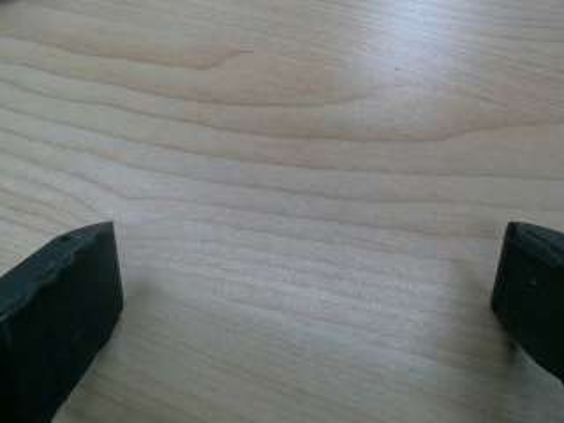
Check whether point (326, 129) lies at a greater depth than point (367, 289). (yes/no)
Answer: yes
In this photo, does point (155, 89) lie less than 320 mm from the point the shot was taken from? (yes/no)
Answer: yes
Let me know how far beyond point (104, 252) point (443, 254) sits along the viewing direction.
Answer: approx. 27 mm
